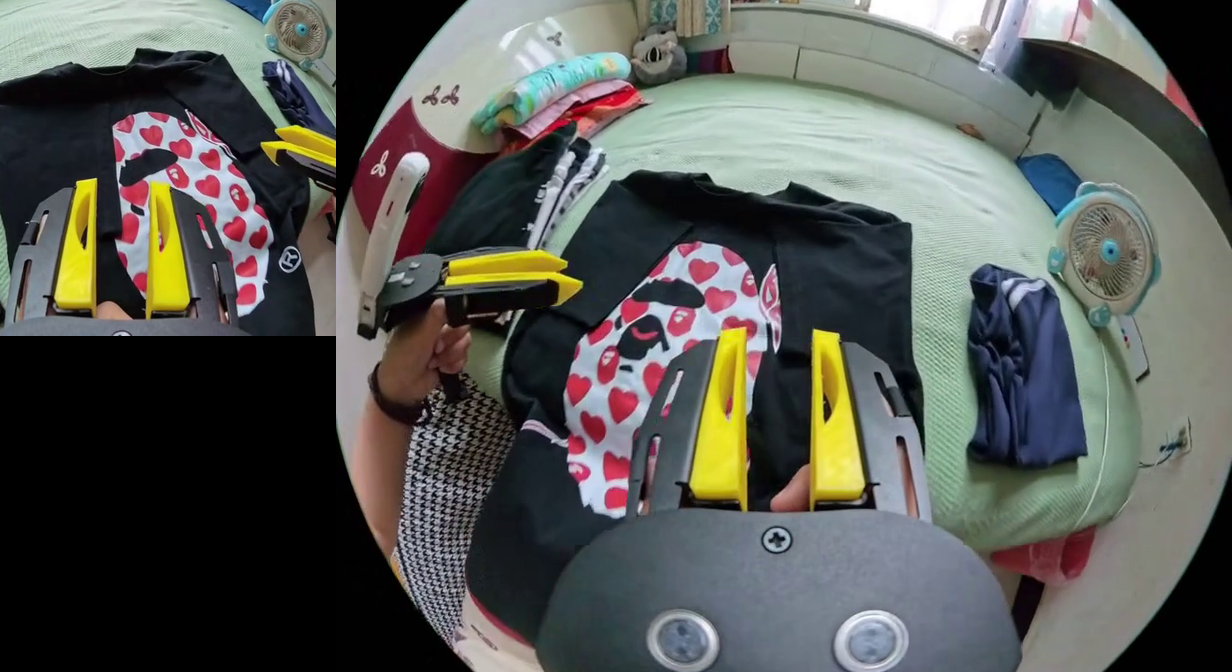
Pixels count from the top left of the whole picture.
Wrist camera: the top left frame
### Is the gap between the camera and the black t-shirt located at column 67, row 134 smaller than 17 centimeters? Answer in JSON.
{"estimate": false}

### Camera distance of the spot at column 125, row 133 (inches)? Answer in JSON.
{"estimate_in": 14.9}

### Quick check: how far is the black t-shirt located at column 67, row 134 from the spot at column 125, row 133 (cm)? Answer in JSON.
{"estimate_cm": 11.4}

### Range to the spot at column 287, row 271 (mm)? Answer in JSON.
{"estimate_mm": 337}

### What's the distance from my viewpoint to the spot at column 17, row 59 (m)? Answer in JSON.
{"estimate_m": 0.389}

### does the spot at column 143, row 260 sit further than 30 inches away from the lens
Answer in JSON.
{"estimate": false}

